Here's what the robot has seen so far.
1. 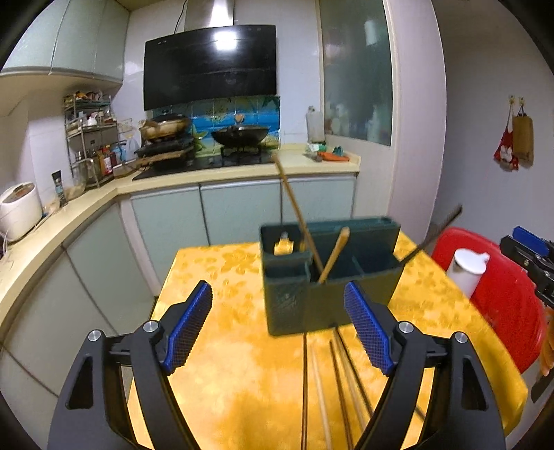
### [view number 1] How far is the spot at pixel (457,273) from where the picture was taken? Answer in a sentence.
The distance between the lens and the spot at pixel (457,273) is 18.3 inches.

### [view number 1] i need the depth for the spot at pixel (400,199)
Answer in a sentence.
Measured from the camera, the spot at pixel (400,199) is 30.1 inches away.

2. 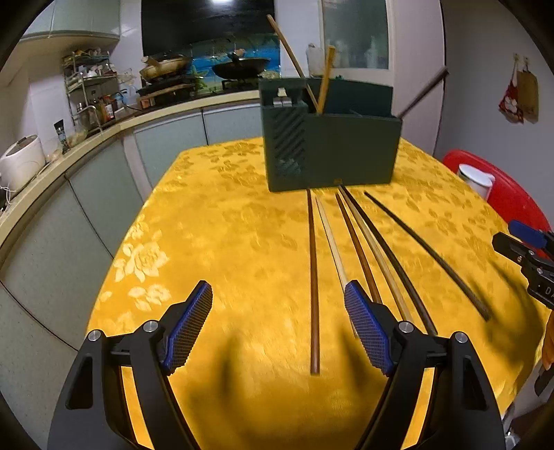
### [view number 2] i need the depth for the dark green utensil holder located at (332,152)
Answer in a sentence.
From where the picture was taken, the dark green utensil holder located at (332,152) is about 10.8 inches away.

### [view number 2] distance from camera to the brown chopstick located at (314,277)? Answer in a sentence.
The camera sees the brown chopstick located at (314,277) at a depth of 7.6 inches.

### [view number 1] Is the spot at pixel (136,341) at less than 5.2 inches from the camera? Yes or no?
yes

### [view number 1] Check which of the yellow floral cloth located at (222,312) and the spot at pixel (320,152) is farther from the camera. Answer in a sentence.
Between the yellow floral cloth located at (222,312) and the spot at pixel (320,152), the more distant from the lens is the spot at pixel (320,152).

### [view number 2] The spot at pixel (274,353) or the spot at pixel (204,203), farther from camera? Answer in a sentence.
Of the pair the spot at pixel (274,353) and the spot at pixel (204,203), the one farther out is the spot at pixel (204,203).

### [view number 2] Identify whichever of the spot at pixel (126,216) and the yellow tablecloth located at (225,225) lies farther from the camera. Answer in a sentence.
For the spot at pixel (126,216) versus the yellow tablecloth located at (225,225), the deeper object is the spot at pixel (126,216).

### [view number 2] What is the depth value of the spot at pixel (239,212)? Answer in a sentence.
In camera coordinates, the spot at pixel (239,212) has a depth of 10.9 inches.

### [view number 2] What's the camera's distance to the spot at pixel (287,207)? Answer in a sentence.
As far as I can tell, the spot at pixel (287,207) is 11.0 inches from the camera.

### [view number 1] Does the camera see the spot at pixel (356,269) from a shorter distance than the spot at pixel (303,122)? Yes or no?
yes

